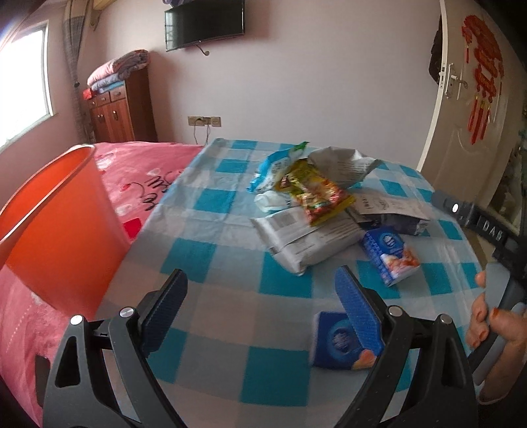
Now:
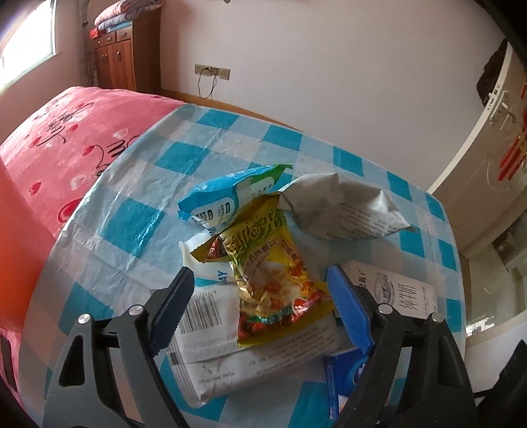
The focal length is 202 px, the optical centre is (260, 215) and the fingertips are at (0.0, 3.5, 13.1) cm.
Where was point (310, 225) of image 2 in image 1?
[325, 176]
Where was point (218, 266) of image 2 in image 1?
[285, 197]
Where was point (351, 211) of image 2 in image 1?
[343, 164]
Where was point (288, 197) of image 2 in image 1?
[311, 157]
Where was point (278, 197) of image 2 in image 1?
[306, 159]
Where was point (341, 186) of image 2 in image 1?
[335, 151]
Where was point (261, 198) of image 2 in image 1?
[298, 160]
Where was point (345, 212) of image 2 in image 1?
[341, 166]
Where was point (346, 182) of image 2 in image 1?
[336, 149]
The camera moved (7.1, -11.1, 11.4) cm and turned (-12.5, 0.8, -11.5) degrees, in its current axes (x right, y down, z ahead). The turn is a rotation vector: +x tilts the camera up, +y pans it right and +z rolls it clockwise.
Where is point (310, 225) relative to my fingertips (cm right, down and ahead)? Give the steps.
Same point in image 1: (325, 176)
Lens distortion: small
With the camera's turn undone = (325, 176) rotated by (12.5, -0.8, 11.5) degrees = (337, 143)
Disparity in y = 143 - 225 = -82 px
Pixels from centre = 143 - 215 = -72 px
Depth = (focal length × move down - pixels from centre × move ahead) / disparity = (202 × (-11.1) - (-72) × 11.4) / (-82) = (-2242.2 - (-820.8)) / (-82) = -1421.4 / (-82) = 17.3 cm
Right of the camera = (x - centre x) × depth / focal length = (310 - 260) × 17.3 / 202 = 4.3 cm
Down from the camera = (y - centre y) × depth / focal length = (225 - 215) × 17.3 / 202 = 0.9 cm
From the fingertips = (right, down, depth) - fingertips = (4.3, 0.9, 17.3) - (0.0, 3.5, 13.1) = (4.3, -2.6, 4.2) cm
Between the fingers? no
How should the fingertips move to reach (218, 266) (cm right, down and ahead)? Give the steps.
Same point in image 1: (285, 197)
Lens distortion: small
With the camera's turn undone = (285, 197) rotated by (12.5, -0.8, 11.5) degrees = (291, 157)
Disparity in y = 157 - 266 = -109 px
Pixels from centre = 157 - 215 = -58 px
Depth = (focal length × move down - pixels from centre × move ahead) / disparity = (202 × (-11.1) - (-58) × 11.4) / (-109) = (-2242.2 - (-661.2)) / (-109) = -1581 / (-109) = 14.5 cm
Right of the camera ≈ -3.2 cm
Down from the camera ≈ 3.8 cm
From the fingertips = (right, down, depth) - fingertips = (-3.2, 3.8, 14.5) - (0.0, 3.5, 13.1) = (-3.2, 0.3, 1.4) cm
Between the fingers? maybe
